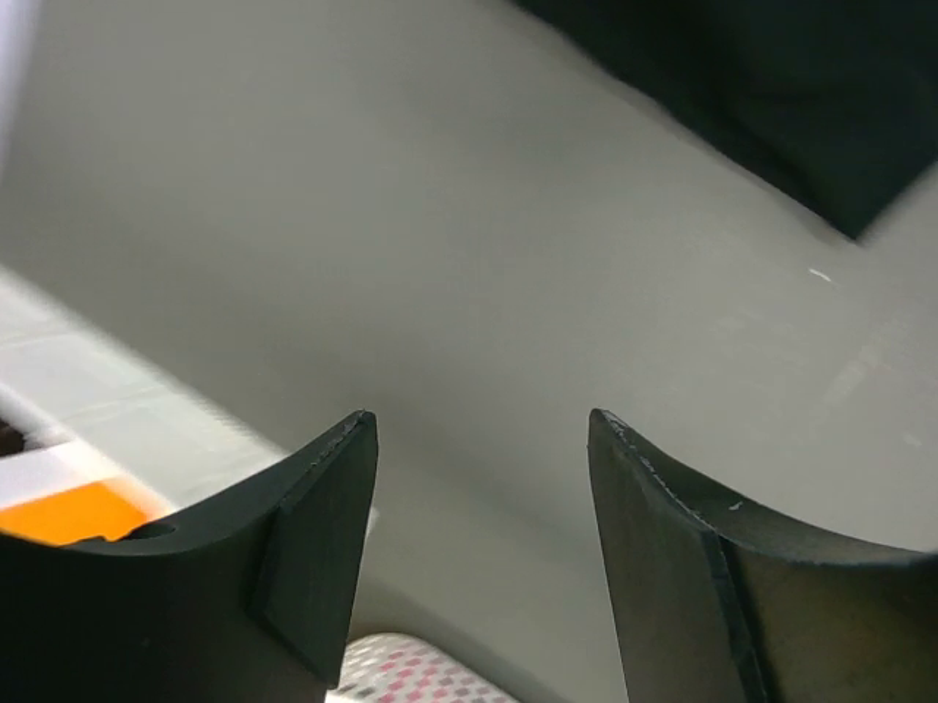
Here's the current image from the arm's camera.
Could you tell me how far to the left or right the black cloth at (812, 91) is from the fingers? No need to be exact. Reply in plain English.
Best guess: 14 cm right.

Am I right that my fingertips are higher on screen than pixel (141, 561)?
Yes.

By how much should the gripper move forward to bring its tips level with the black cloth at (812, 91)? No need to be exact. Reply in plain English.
15 cm in the pointing direction.

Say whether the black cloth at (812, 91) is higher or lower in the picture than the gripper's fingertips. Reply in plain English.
In the picture, the black cloth at (812, 91) appears higher than the gripper's fingertips.

